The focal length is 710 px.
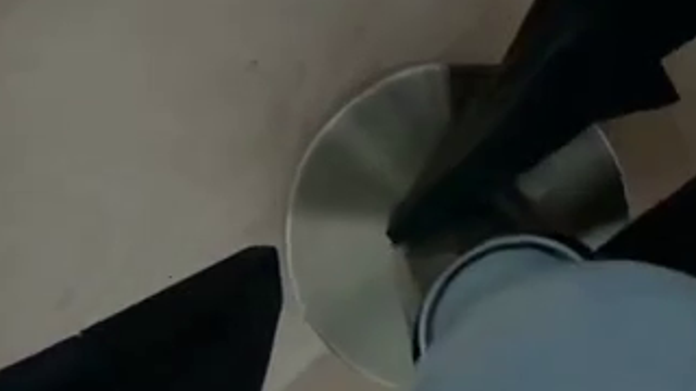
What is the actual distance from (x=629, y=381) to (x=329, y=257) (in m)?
0.14

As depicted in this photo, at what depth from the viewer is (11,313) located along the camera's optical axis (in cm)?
21.4

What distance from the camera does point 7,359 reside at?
8.55 inches

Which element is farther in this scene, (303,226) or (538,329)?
(303,226)

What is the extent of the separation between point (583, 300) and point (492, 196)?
0.07 m

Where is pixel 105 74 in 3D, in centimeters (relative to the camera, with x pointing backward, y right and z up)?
(-20.0, -6.4, 3.3)

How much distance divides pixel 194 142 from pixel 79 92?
32 millimetres

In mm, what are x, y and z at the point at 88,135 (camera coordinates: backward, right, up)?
(-203, -69, 17)

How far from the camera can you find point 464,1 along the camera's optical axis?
0.19 metres

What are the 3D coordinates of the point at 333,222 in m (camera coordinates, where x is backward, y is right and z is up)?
(-0.202, -0.003, -0.007)

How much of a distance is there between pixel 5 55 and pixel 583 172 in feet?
0.52

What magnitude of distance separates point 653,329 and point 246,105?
14.6 centimetres

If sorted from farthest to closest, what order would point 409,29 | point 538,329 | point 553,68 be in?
point 409,29 > point 553,68 > point 538,329

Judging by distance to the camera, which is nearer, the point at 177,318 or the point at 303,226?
the point at 177,318

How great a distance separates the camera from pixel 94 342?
0.260 feet

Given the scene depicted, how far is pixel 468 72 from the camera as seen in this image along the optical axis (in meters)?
0.19

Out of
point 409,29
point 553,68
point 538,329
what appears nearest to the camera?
point 538,329

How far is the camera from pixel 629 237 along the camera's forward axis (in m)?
0.16

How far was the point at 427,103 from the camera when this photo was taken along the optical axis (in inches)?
7.63

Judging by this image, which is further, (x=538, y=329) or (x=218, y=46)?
(x=218, y=46)

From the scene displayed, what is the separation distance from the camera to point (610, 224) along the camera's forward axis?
7.53 inches

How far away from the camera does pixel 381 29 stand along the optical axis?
194 millimetres
